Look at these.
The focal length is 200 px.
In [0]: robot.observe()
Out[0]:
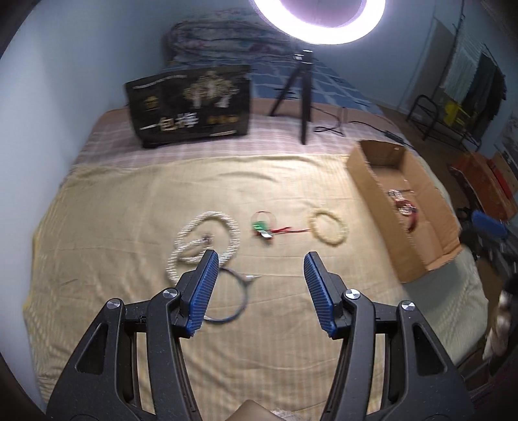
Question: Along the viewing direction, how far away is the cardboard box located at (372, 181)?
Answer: 27.8 cm.

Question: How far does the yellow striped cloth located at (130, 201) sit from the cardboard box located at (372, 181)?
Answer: 38.6 cm.

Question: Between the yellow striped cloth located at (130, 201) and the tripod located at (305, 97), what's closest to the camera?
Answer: The yellow striped cloth.

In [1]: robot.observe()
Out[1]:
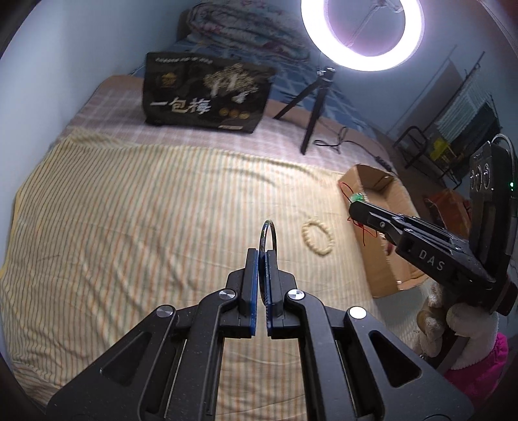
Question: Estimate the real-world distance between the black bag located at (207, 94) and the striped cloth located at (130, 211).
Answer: 23.8 cm.

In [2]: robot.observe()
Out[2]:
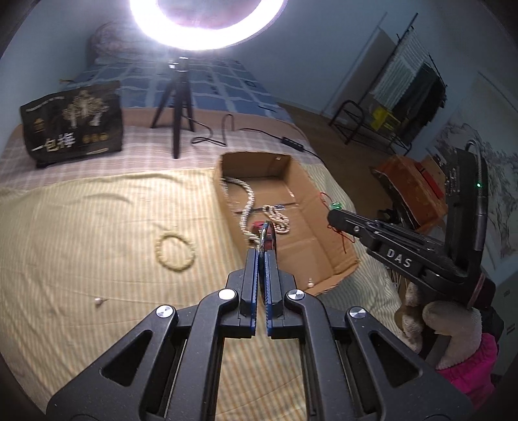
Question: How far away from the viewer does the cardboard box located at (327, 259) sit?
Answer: 34.4 cm.

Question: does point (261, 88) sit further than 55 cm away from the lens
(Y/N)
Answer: Y.

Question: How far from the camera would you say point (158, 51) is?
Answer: 69.4 cm.

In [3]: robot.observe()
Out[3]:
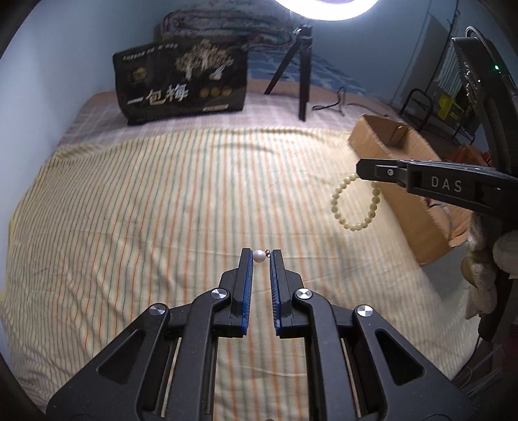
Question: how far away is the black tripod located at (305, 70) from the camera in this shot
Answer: 31.8 cm.

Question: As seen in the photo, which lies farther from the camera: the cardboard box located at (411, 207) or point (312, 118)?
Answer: Point (312, 118).

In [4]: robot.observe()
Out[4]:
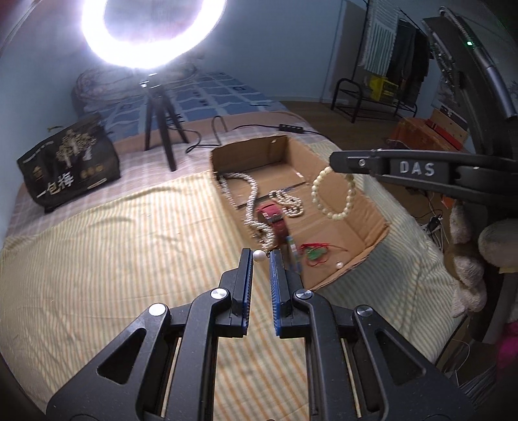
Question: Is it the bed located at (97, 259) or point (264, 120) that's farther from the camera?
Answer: Point (264, 120).

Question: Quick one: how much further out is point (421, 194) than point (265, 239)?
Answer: 70.9 cm.

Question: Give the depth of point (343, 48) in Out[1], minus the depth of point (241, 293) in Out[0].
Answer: 4.8 cm.

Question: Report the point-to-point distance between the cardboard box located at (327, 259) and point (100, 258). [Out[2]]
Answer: 37.4 cm.

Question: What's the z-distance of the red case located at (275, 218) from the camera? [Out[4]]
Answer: 22.8 cm.

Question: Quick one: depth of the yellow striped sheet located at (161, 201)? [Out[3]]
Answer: 21.1 cm.

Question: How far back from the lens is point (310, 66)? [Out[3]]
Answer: 31.3 cm.

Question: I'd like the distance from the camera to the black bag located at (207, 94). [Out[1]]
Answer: 31.3 cm.

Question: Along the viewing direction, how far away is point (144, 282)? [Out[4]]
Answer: 21.1 cm.

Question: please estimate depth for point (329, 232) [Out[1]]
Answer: 32.6 cm.

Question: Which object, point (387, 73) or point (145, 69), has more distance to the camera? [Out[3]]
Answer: Point (387, 73).

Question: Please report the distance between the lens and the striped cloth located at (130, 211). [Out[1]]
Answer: 22.7 cm.

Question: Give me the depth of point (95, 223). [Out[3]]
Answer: 17.5 cm.

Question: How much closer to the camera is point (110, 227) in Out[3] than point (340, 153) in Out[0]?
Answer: 22.3 cm.

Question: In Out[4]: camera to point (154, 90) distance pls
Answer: 29.8 cm.

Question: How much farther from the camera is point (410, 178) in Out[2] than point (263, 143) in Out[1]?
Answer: 86.1 cm.

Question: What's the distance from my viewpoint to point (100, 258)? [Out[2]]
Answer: 20.3 cm.

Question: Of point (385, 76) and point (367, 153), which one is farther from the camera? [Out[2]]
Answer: Point (367, 153).

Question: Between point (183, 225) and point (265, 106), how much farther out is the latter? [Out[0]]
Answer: 22.8 cm.

